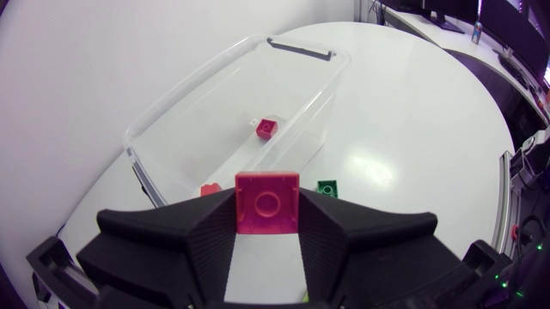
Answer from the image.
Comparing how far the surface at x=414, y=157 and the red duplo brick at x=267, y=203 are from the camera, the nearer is the red duplo brick at x=267, y=203.
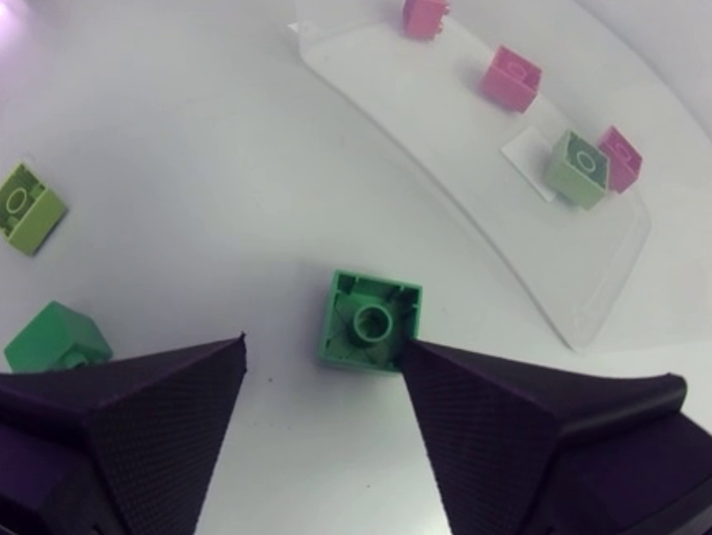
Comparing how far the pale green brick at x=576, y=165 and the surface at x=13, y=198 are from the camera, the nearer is the surface at x=13, y=198.
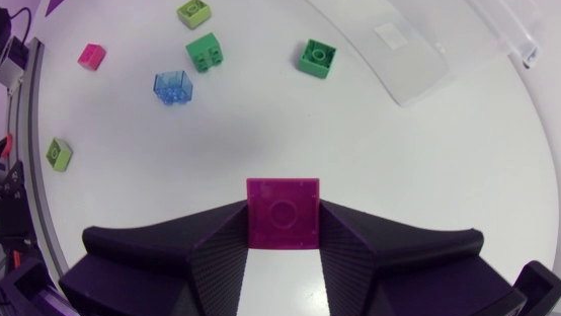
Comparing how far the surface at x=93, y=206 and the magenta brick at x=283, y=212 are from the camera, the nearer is the magenta brick at x=283, y=212.
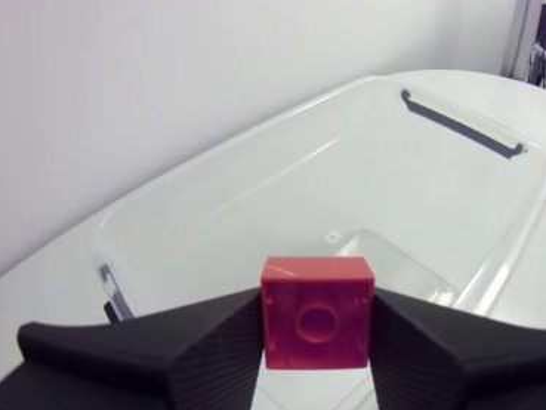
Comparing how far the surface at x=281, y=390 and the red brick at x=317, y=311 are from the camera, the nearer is the red brick at x=317, y=311.
